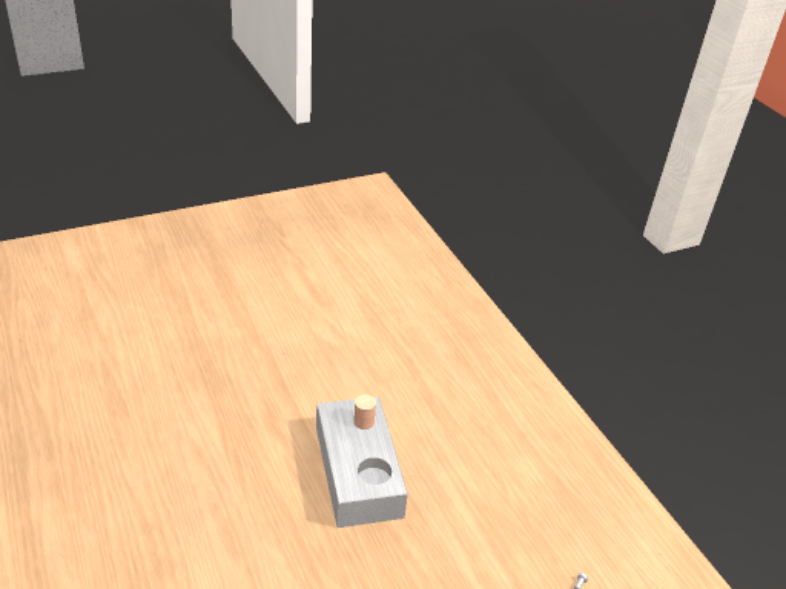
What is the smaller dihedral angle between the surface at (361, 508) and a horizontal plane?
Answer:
89 degrees.
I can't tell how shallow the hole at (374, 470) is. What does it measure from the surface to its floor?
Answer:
9 mm.
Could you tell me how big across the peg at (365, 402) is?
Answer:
12 mm.
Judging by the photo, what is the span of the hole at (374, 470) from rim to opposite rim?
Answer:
19 mm.
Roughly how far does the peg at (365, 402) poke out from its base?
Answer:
17 mm.
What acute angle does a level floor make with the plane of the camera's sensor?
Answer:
51 degrees.
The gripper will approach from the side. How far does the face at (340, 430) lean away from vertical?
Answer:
90 degrees.
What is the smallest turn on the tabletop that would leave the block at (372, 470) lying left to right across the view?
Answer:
77 degrees.
